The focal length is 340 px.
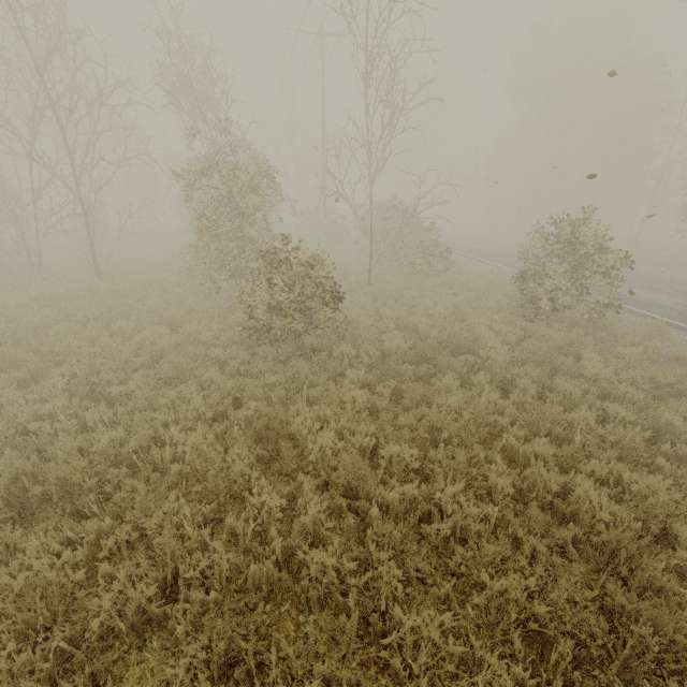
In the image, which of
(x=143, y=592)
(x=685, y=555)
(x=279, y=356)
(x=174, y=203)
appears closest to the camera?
(x=143, y=592)

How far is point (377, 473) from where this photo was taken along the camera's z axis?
15.6ft

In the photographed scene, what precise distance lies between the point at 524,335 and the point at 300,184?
99.3 ft

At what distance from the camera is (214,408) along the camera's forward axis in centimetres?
600

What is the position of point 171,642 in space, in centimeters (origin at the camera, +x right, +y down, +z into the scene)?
(-162, 280, 322)

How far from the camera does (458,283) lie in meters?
14.4

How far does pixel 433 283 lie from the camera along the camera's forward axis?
44.8ft

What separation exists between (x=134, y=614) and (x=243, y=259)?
9127 mm

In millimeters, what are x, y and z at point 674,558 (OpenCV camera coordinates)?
(3792, 2465, 3934)

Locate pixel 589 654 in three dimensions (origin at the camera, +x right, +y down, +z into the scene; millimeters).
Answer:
(2136, 2695, 2979)

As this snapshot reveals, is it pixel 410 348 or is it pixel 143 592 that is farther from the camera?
pixel 410 348

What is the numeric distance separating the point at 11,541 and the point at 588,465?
716 cm

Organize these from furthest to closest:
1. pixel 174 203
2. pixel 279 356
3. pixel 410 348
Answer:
pixel 174 203 > pixel 410 348 > pixel 279 356

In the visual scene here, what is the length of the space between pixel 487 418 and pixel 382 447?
207cm

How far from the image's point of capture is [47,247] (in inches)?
734

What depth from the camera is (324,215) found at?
22.3m

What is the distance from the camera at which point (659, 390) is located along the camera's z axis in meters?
7.27

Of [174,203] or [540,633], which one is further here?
[174,203]

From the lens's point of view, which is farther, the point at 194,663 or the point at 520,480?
the point at 520,480

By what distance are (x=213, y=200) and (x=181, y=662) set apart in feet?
34.3

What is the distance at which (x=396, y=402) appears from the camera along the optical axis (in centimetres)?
696
